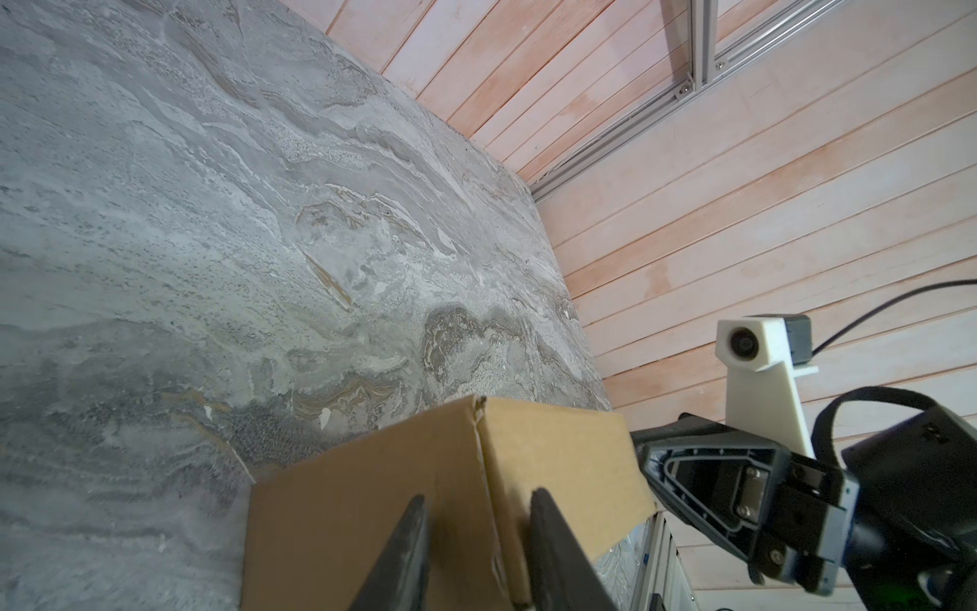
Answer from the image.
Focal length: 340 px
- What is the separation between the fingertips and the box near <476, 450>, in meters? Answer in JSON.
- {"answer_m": 0.015}
